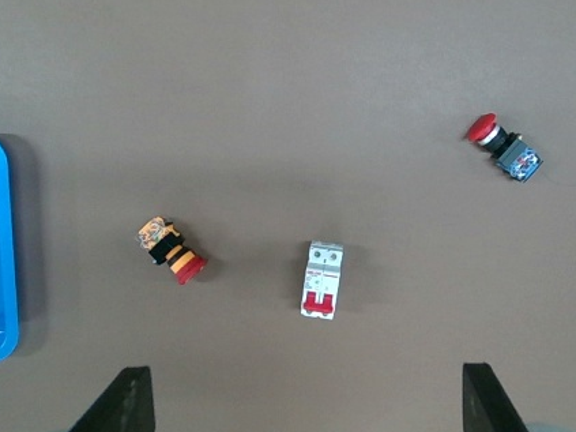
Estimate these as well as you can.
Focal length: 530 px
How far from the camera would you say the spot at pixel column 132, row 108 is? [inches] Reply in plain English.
Seen from the camera, the spot at pixel column 132, row 108 lies at a depth of 23.7 in.
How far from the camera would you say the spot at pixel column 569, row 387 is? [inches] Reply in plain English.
Seen from the camera, the spot at pixel column 569, row 387 lies at a depth of 23.6 in.
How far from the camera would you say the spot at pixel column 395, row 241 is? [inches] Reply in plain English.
Seen from the camera, the spot at pixel column 395, row 241 lies at a depth of 23.4 in.
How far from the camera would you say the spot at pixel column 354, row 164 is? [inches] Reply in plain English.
Seen from the camera, the spot at pixel column 354, row 164 lies at a depth of 23.0 in.
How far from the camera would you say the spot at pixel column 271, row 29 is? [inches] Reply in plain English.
Seen from the camera, the spot at pixel column 271, row 29 lies at a depth of 22.4 in.
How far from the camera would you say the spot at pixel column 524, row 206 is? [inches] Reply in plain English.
Seen from the camera, the spot at pixel column 524, row 206 lies at a depth of 22.4 in.
